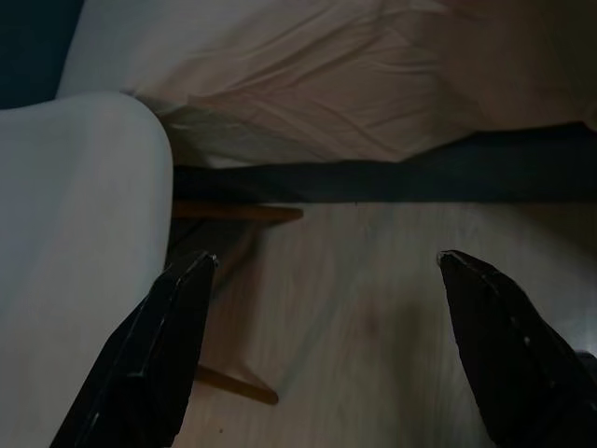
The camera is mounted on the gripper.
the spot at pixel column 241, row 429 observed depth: 68.6 centimeters
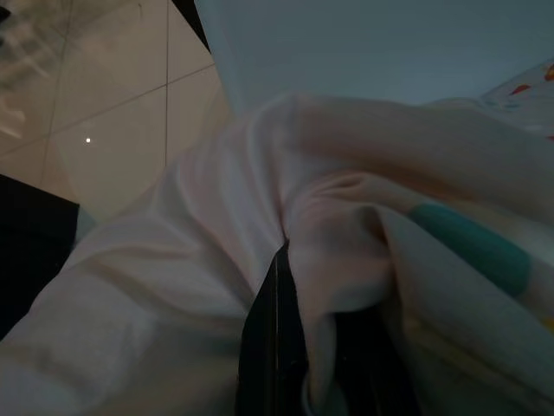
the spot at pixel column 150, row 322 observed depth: 10.1 centimeters
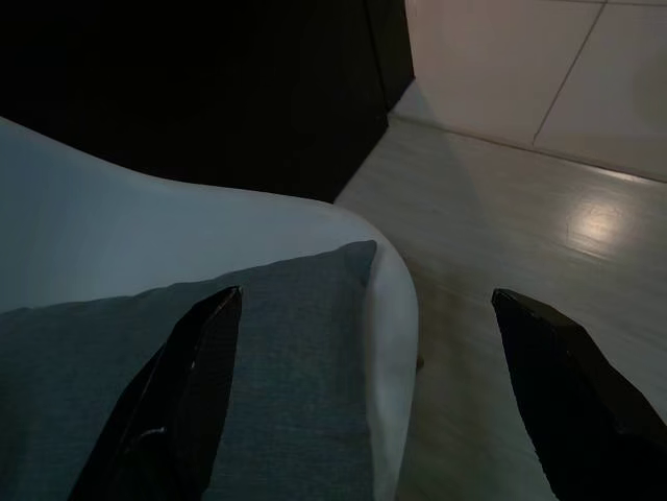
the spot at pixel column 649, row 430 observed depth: 6.4 centimeters
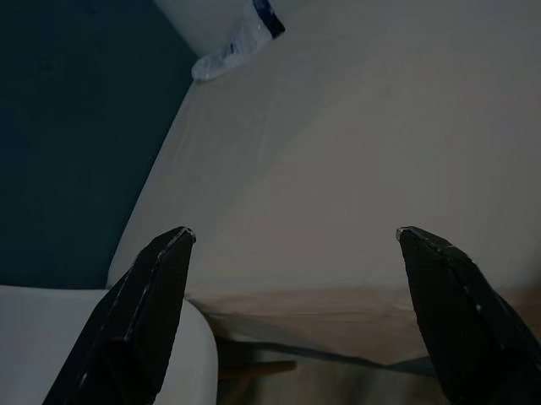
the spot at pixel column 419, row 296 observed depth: 9.9 centimeters
